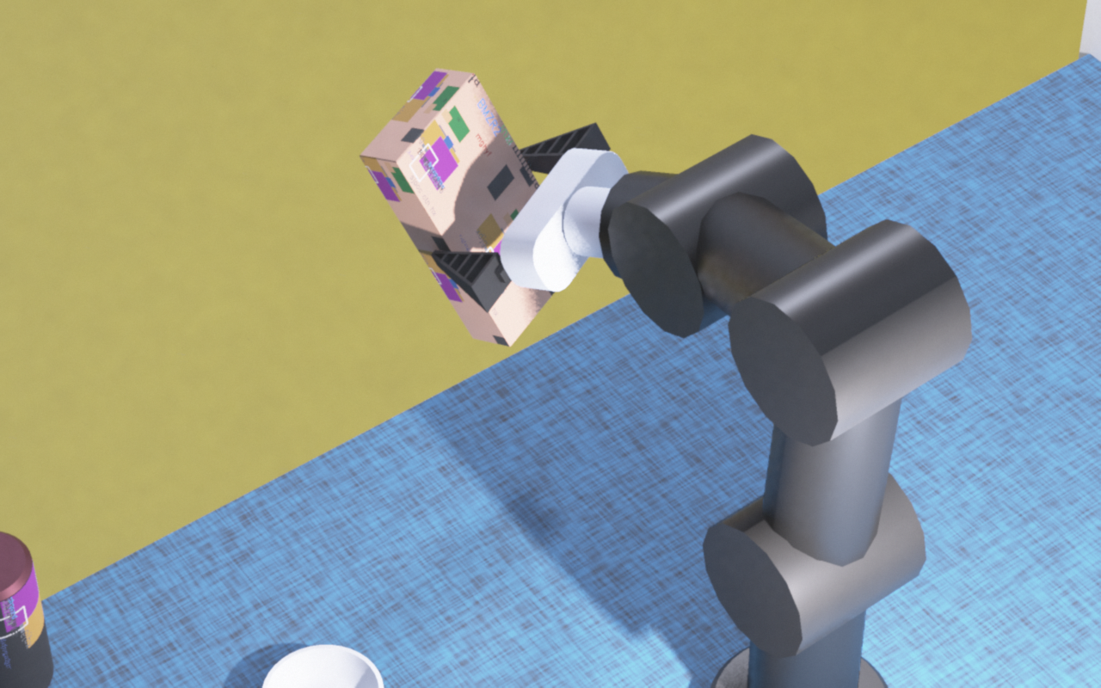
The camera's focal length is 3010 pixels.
A string stretched from pixel (717, 544) to the box located at (458, 190) would measure 0.32 m.
From where the picture was taken, pixel (636, 214) is about 1.91 m away.
The camera's distance to pixel (42, 364) is greater than its distance to the box located at (458, 190) by 1.23 m.
